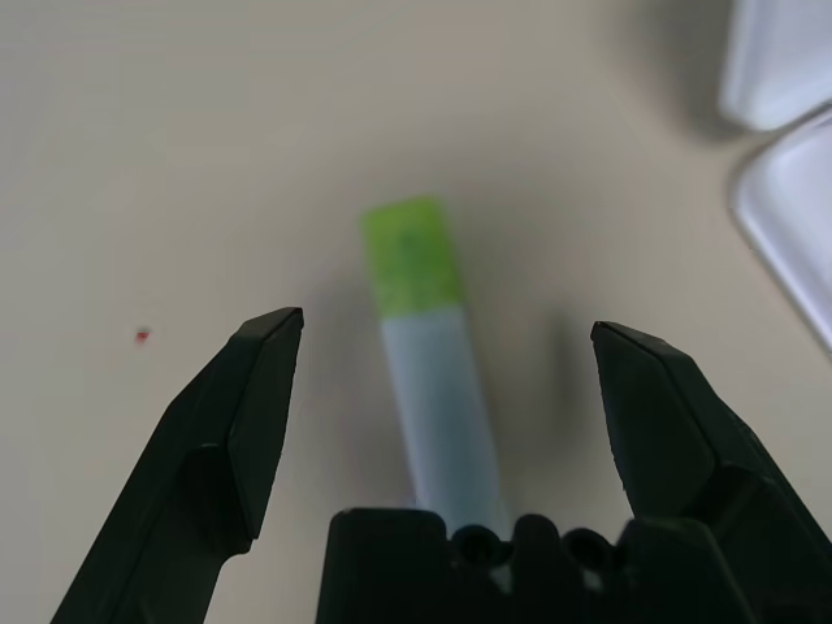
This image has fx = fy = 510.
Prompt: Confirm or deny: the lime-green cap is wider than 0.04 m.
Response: No.

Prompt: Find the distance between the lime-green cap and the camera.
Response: Approximately 0.154 m.

